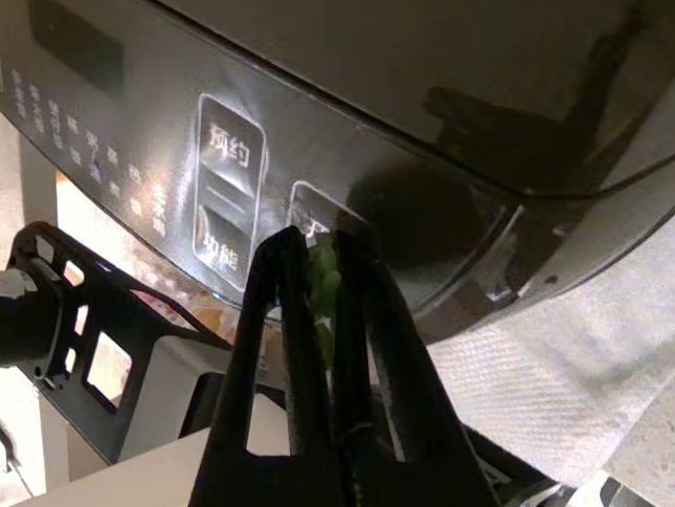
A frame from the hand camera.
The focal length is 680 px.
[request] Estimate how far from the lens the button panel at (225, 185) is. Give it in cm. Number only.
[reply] 14.4
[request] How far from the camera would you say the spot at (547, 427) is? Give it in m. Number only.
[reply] 0.348
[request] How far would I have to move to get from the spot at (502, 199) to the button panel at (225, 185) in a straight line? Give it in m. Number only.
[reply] 0.063
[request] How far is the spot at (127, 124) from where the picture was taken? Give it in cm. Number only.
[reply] 15.8
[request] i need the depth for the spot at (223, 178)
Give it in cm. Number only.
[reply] 14.4
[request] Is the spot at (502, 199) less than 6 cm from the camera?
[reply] no
